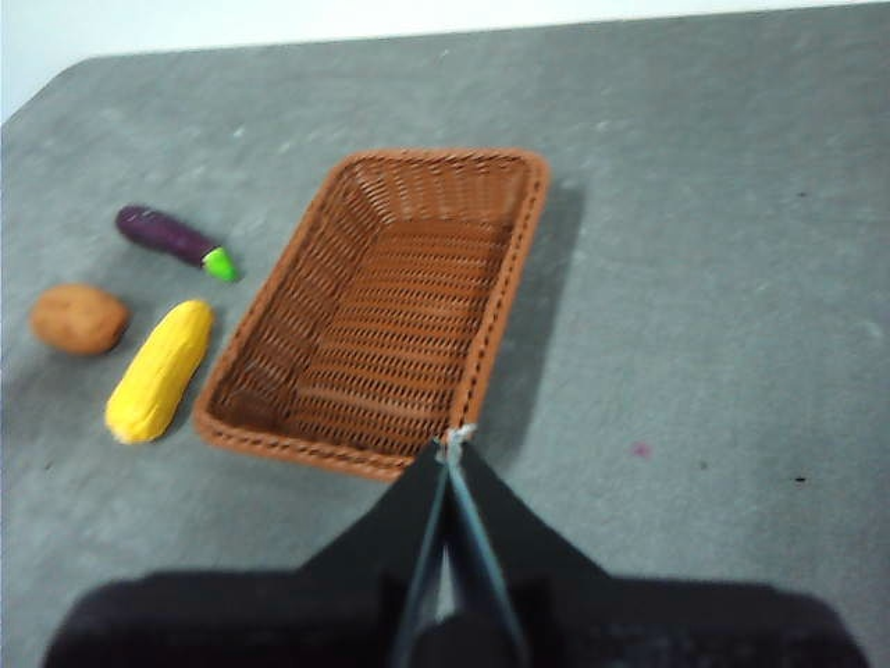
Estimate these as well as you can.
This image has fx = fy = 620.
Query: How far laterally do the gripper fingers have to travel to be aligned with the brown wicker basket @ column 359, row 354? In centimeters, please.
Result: 7.4 centimeters left, more or less.
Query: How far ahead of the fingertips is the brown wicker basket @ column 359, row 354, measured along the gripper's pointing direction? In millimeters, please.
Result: Estimated 329 millimeters.
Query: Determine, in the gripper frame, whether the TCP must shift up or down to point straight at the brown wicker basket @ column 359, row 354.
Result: You'd move down.
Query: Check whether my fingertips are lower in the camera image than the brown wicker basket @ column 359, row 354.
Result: Yes.
